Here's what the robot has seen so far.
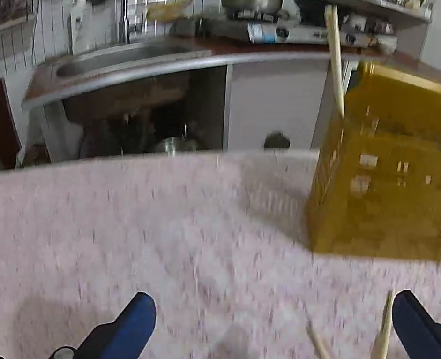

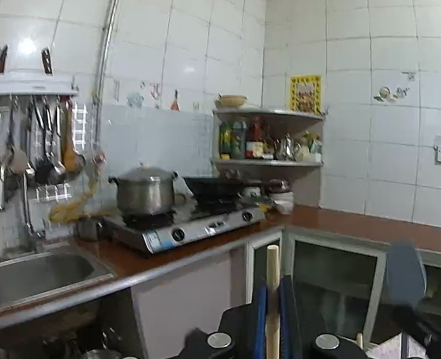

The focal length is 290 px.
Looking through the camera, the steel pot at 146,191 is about 108.1 cm away.
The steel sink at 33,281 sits 80.6 cm from the camera.
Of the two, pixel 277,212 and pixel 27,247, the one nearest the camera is pixel 27,247.
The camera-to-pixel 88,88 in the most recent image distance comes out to 122.8 cm.
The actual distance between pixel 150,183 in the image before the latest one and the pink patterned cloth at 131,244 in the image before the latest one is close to 9.4 cm.
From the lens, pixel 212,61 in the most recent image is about 180.0 cm away.
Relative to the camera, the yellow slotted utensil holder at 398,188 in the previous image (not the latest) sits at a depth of 19.7 cm.
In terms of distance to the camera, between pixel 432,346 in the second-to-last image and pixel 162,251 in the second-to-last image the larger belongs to pixel 162,251 in the second-to-last image.
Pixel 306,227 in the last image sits 141.7 cm from the camera.
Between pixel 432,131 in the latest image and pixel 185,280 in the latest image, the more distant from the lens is pixel 432,131 in the latest image.
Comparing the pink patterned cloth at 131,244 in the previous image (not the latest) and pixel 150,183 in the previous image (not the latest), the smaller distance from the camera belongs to the pink patterned cloth at 131,244 in the previous image (not the latest).
